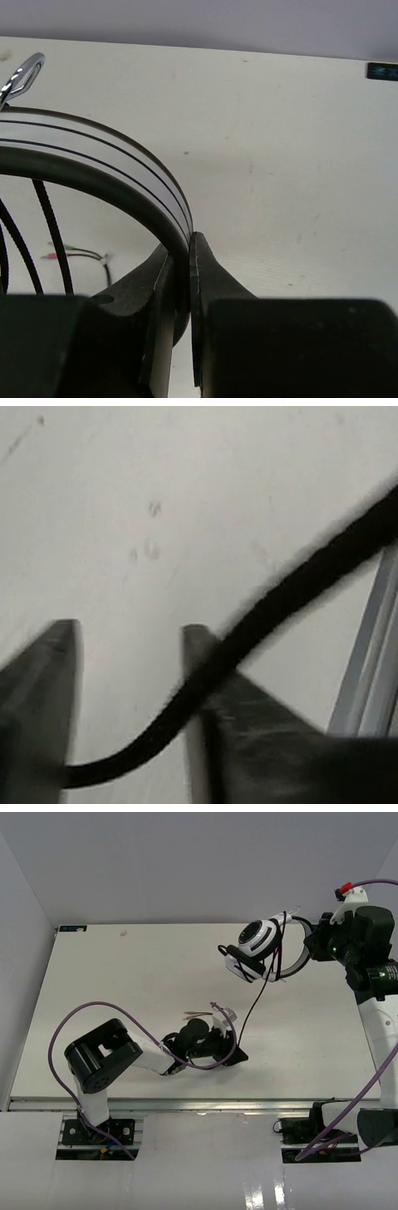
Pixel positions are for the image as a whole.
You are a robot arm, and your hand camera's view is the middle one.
Input: Which is nearer to the camera, would you say: the spot at pixel (264, 740) or the spot at pixel (296, 443)?
Output: The spot at pixel (264, 740)
Input: Let me know how far beyond the spot at pixel (167, 688) the spot at pixel (344, 729) sits along the viewing direction. Use cm.
Output: About 5.5 cm
Input: which one is more distant the spot at pixel (370, 454) or the spot at pixel (281, 632)
Output: The spot at pixel (370, 454)
